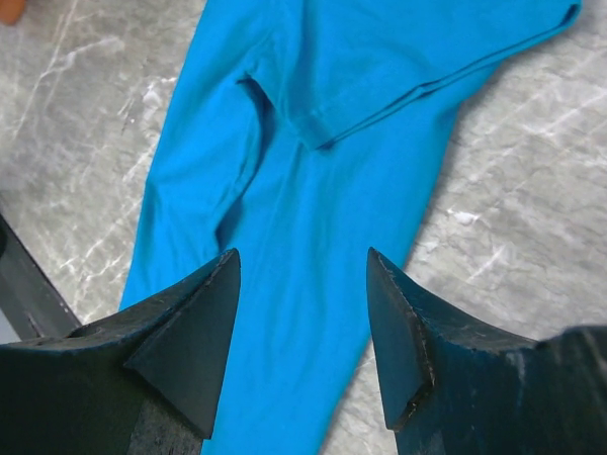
Need the left-right offset of the teal fabric at pixel <324, 85> wrt the fingertips. I need it in inches. Return JSON. Positive means right.
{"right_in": 0.4}
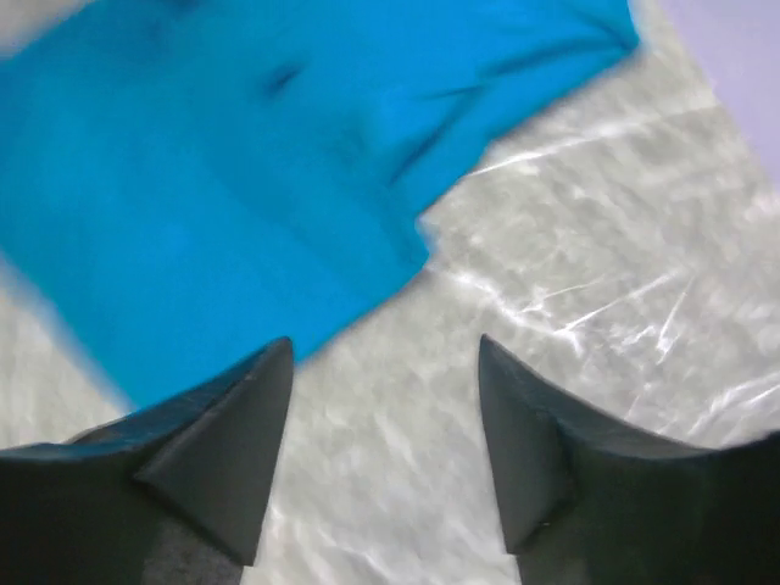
Need the left-right offset of the teal fabric at pixel <223, 167> wrt the fingertips. I need it in inches. Return JSON. Positive means right.
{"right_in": -4.0}
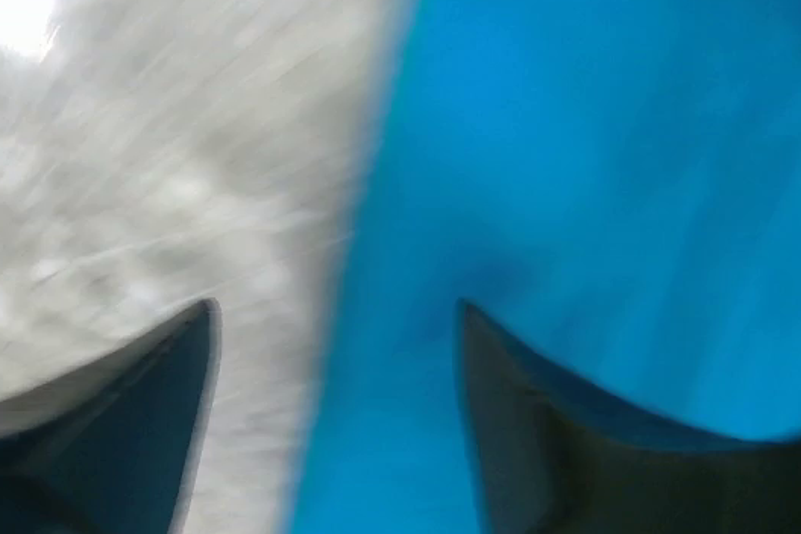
Need the left-right offset of the teal fabric at pixel <601, 167> wrt the fingertips. I need it in inches. Return JSON. Count right as positive.
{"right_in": 3.4}
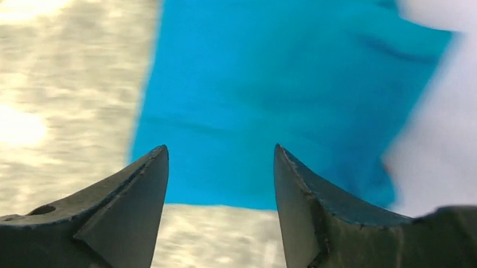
Need the left-right offset of the teal fabric at pixel <269, 60> wrt the fingertips. I need it in inches. Return JSON. Positive means right.
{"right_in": 1.4}
